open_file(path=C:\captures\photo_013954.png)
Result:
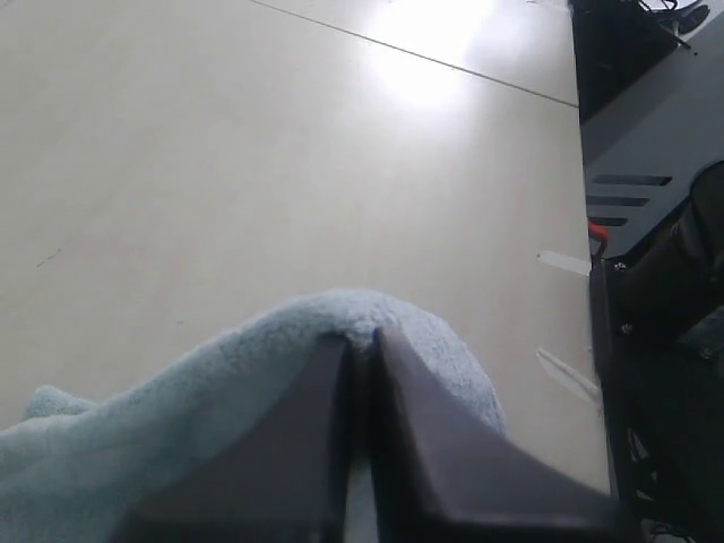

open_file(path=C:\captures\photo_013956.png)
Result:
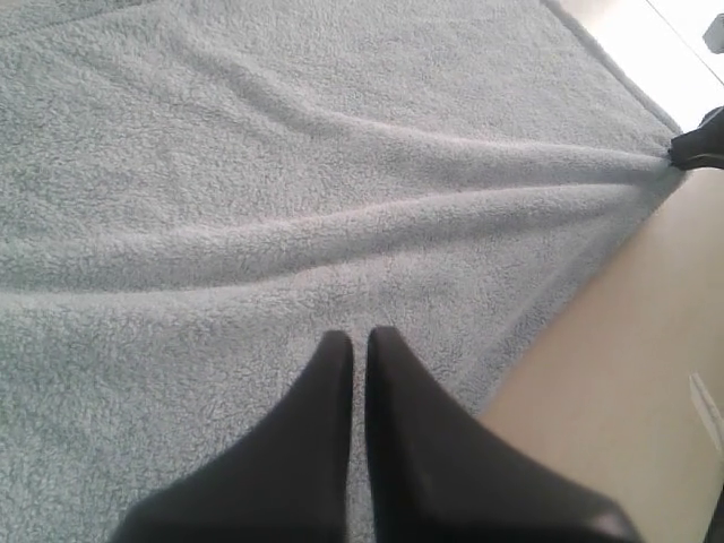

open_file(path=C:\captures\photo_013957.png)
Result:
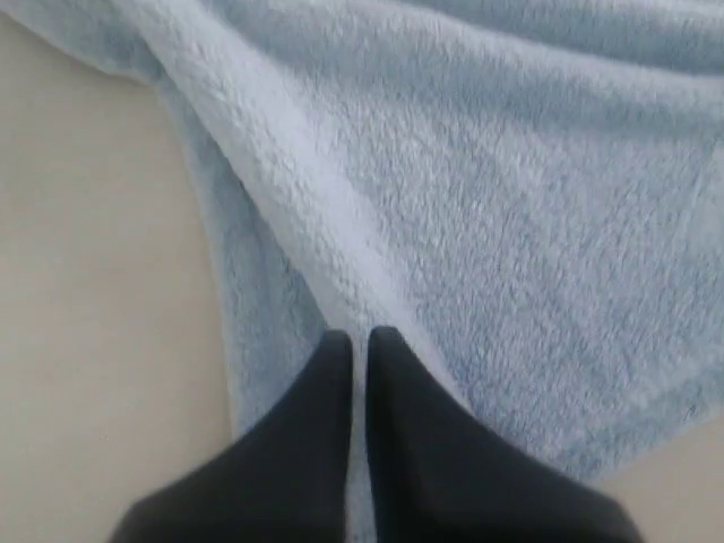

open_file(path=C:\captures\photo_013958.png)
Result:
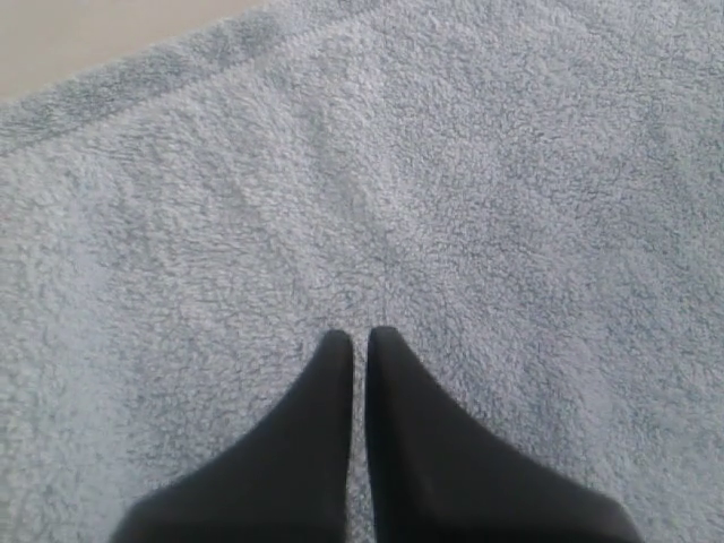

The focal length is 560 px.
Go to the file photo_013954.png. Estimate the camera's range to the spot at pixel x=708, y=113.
It's about 112 centimeters away.
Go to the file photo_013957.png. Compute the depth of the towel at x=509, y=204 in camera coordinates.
That's 23 centimeters.
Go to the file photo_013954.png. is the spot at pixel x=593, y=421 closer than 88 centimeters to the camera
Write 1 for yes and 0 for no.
1
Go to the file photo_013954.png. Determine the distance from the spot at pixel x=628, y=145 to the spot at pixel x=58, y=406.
Close to 122 centimeters.
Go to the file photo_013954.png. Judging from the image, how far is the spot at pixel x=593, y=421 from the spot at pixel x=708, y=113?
Roughly 94 centimeters.
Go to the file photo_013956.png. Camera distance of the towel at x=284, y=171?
It's 34 centimeters away.
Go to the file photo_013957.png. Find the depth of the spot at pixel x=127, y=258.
22 centimeters from the camera.
